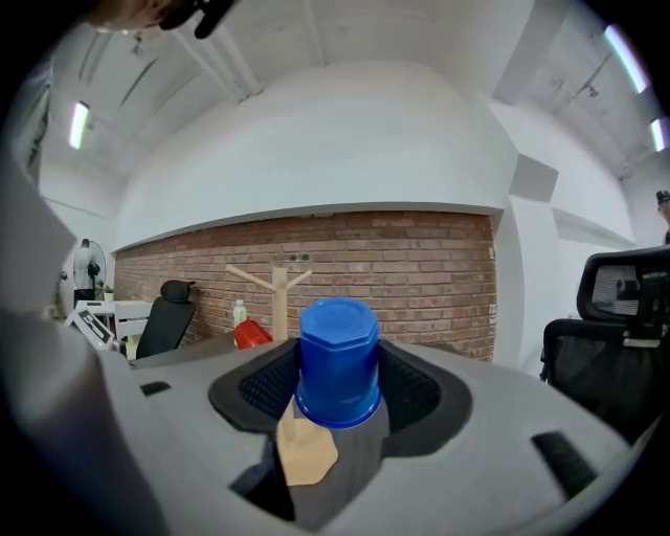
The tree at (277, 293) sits 21.3 centimeters from the camera.
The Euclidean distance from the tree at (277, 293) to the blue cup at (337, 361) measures 15.3 centimeters.
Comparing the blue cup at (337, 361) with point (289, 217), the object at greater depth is point (289, 217).
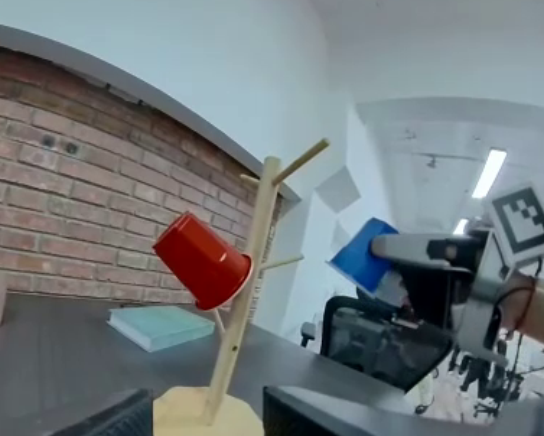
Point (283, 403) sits 6.5 centimeters from the camera.
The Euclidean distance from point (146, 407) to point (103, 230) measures 68.0 centimeters.
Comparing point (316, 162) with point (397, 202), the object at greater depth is point (397, 202).
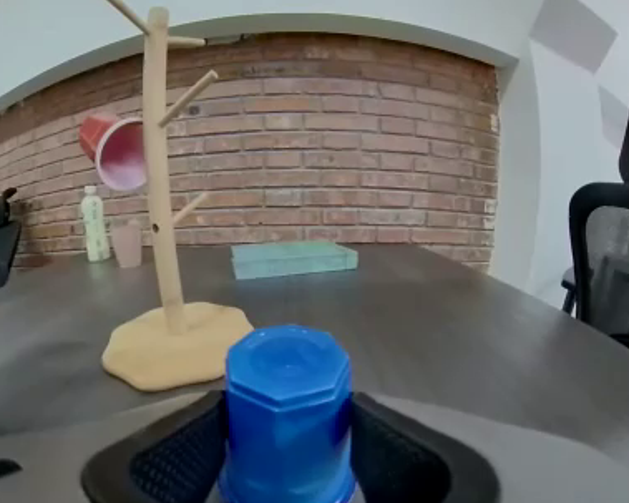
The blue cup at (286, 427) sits 8.0 centimeters from the camera.
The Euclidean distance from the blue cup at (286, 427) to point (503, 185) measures 105.5 centimeters.
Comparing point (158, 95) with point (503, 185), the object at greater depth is point (503, 185).
